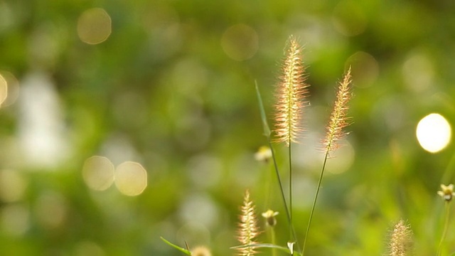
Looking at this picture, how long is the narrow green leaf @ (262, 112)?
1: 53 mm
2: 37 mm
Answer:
2
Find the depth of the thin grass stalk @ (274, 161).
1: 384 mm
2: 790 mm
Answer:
2
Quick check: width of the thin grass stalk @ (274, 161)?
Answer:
2 mm
